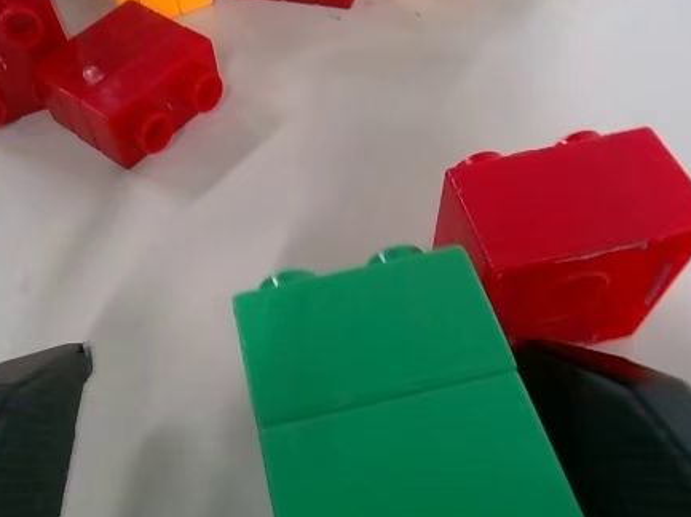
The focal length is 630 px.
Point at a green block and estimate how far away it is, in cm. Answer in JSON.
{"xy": [417, 481], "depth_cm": 7.1}
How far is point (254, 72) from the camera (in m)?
0.154
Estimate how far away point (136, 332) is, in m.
0.119
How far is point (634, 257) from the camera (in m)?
0.088
